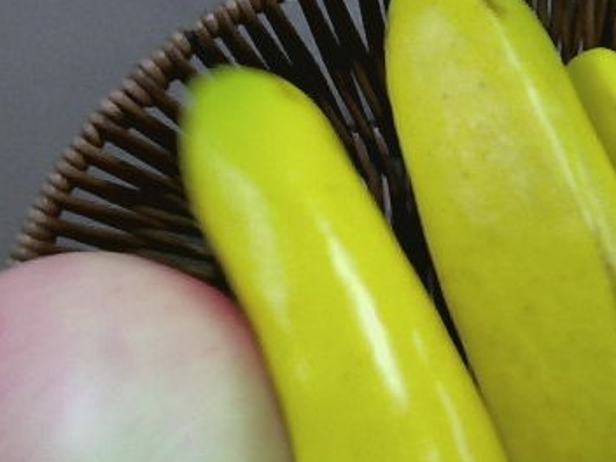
Of point (459,205) and point (161,153), the more remote from the camera is point (161,153).
Measured from the camera, point (506,30) is 12.7 cm away.
Seen from the camera, point (352,35) lies further off than point (107,261) by about 4.9 cm.
Point (133,429) lies at a distance from point (506,30) of about 8.6 cm.
